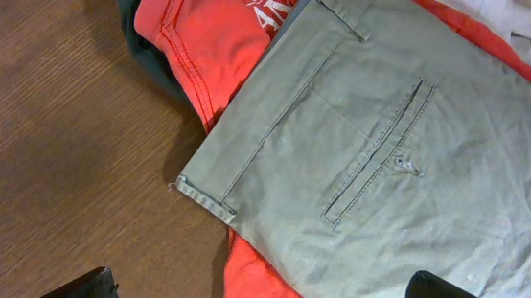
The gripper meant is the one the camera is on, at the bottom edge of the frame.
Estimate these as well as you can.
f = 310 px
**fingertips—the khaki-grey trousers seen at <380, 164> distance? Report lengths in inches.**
6.9 inches

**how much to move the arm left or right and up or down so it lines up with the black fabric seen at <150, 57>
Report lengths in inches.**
3.0 inches to the left; 2.1 inches up

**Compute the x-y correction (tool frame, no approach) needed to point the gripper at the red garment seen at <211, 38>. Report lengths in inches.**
1.4 inches to the left; 2.6 inches up

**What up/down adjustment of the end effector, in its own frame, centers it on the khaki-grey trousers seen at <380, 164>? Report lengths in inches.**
0.9 inches down

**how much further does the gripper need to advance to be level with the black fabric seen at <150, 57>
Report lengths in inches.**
6.1 inches

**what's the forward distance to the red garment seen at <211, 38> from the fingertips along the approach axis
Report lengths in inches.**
6.3 inches

